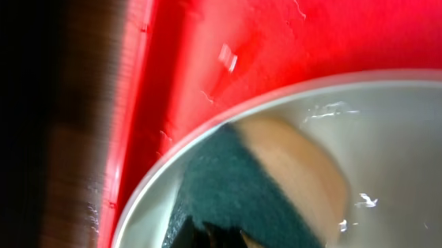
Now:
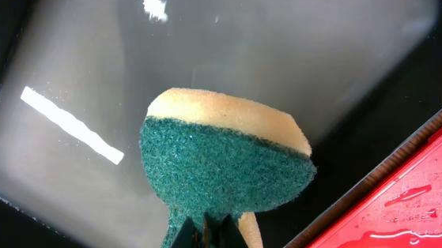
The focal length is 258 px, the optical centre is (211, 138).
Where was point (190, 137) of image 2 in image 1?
moved
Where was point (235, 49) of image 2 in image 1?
out of view
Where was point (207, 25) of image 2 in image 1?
out of view
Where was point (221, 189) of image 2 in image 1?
moved
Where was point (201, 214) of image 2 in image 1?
moved
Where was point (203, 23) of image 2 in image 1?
out of view
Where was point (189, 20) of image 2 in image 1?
out of view
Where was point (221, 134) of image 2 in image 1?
moved
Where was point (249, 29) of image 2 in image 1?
out of view
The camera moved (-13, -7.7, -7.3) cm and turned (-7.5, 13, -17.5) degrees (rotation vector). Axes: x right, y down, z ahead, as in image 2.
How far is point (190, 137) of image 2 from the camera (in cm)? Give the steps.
Same point in image 1: it moved, so can't triangulate
Depth by eye ~ 7.8 cm
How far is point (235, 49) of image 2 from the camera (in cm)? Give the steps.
Same point in image 1: out of view, so can't triangulate
Depth by eye ~ 13.7 cm
